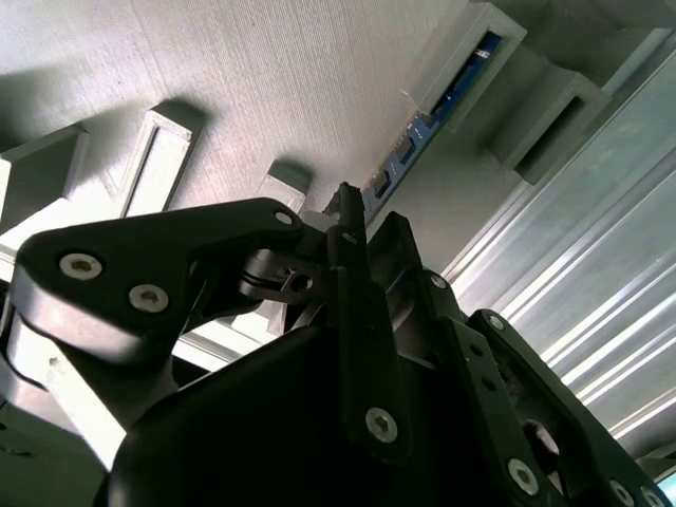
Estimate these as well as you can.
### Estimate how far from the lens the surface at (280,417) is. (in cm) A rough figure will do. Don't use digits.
Seven centimetres.

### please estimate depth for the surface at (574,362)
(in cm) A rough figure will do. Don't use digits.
Twenty-three centimetres.

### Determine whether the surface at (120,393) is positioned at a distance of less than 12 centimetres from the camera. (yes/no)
Yes.

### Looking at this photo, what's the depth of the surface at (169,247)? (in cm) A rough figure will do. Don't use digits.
Nine centimetres.

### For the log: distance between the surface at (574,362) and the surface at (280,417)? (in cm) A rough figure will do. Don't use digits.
Twenty-one centimetres.

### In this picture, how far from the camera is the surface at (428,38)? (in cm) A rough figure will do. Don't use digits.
Fourteen centimetres.

